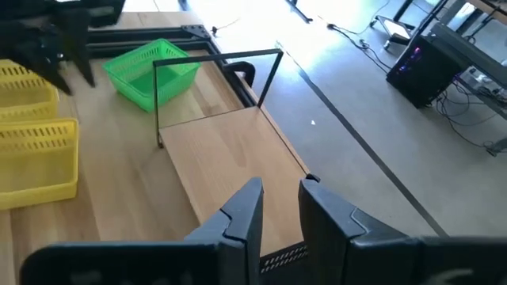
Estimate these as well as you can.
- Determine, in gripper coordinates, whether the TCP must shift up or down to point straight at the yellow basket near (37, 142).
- Down.
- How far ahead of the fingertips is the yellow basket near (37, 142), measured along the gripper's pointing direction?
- 10.2 inches.
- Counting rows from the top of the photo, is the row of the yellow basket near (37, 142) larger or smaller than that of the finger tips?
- Smaller.
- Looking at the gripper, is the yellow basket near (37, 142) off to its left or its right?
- Left.
